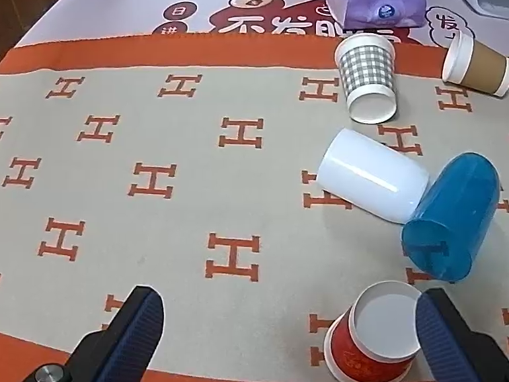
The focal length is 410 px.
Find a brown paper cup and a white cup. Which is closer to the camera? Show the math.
Brown paper cup: pixel (472, 63), depth: about 48.7 cm
White cup: pixel (361, 171), depth: about 36.7 cm
Comparison: 36.7 < 48.7
Answer: white cup
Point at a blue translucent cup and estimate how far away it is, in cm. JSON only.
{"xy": [442, 237], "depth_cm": 32.1}
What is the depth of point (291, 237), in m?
0.39
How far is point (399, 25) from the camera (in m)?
0.62
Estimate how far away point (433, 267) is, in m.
0.35
